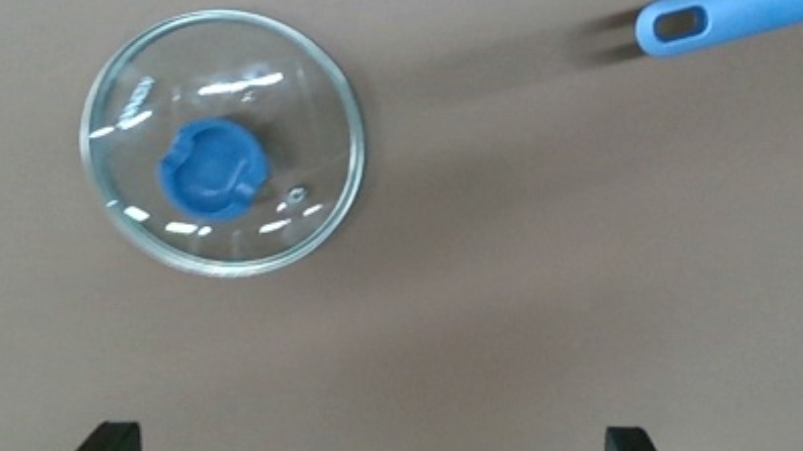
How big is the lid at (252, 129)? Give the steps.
Physical size ~ 17.1 cm
Endpoints: (105, 203), (346, 83)
Apparent size = sqrt((346 - 105)**2 + (203 - 83)**2) = 269 px
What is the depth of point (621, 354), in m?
0.550
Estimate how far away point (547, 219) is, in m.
0.518
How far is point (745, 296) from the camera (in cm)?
54.3
